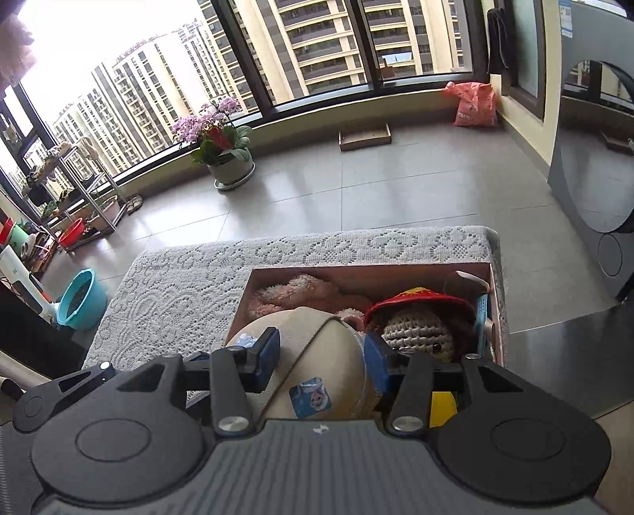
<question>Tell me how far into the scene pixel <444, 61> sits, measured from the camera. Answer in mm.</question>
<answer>The depth is 1360 millimetres.</answer>
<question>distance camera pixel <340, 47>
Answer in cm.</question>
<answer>I'd estimate 136.0 centimetres.</answer>
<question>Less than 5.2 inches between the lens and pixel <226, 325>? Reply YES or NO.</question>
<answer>NO.</answer>
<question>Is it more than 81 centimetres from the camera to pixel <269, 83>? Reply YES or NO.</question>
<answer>YES.</answer>
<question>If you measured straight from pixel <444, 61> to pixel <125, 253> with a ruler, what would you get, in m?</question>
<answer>About 2.361 metres.</answer>
